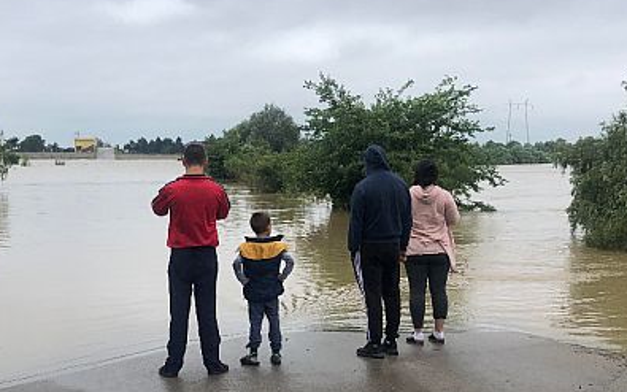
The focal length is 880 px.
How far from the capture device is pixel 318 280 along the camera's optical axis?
15621 millimetres

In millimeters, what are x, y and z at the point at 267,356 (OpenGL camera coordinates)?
(-420, -1460, -7968)

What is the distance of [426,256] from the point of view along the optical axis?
8.51 m

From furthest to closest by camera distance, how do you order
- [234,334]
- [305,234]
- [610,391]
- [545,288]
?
[305,234] → [545,288] → [234,334] → [610,391]

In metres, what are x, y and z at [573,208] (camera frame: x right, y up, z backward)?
(6.82, -0.34, -23.32)

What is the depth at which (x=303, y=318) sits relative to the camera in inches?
440

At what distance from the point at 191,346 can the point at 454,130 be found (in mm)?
23666

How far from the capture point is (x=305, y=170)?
33.0 metres

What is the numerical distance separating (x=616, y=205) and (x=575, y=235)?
3.68 meters

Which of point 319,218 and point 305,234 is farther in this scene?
point 319,218

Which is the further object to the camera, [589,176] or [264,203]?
[264,203]

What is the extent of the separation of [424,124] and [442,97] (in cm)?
115

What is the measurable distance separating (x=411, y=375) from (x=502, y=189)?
5164 centimetres

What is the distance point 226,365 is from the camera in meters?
7.42

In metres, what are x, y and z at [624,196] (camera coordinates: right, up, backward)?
(7.29, -0.01, -20.89)

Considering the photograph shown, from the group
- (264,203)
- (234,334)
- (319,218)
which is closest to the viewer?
(234,334)

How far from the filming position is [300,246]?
22925 mm

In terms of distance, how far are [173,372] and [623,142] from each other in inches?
709

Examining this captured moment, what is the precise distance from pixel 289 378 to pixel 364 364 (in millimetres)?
810

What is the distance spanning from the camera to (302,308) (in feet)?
40.0

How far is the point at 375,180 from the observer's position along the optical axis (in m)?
8.02

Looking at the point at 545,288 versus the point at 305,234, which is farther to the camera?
the point at 305,234

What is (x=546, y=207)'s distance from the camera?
40053 mm
